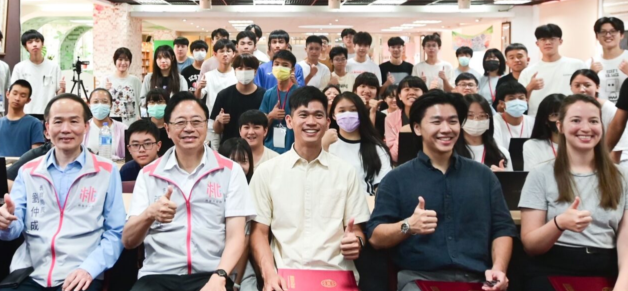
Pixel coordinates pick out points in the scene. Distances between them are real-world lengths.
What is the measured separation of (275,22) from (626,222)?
54.9ft

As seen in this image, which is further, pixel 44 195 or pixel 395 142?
pixel 395 142

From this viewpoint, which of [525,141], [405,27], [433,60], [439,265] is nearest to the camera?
[439,265]

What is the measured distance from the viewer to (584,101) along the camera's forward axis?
285cm

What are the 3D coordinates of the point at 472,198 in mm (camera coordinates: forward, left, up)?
(2835, -644, -223)

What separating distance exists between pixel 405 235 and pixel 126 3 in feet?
46.5

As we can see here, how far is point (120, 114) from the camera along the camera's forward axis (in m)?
5.94

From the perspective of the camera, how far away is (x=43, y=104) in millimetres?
5822

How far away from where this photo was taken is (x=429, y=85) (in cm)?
670

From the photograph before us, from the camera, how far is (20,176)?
2.86 m

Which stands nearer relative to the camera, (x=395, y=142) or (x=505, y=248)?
(x=505, y=248)

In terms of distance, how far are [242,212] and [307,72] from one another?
3070 millimetres

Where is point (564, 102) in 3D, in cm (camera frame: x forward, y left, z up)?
(293, -103, 17)

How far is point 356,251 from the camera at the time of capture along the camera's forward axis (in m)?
2.68

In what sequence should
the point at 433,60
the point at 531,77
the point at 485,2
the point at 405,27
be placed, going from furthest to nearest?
1. the point at 405,27
2. the point at 485,2
3. the point at 433,60
4. the point at 531,77

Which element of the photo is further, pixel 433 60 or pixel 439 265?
pixel 433 60

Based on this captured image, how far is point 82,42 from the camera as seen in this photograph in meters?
21.8

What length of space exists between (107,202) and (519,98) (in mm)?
3062

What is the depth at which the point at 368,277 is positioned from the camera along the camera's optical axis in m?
2.89

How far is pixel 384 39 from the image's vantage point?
26396 mm

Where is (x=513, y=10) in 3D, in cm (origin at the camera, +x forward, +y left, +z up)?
(1710, -473, 320)

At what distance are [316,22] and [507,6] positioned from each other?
4.94 m

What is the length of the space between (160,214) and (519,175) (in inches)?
74.1
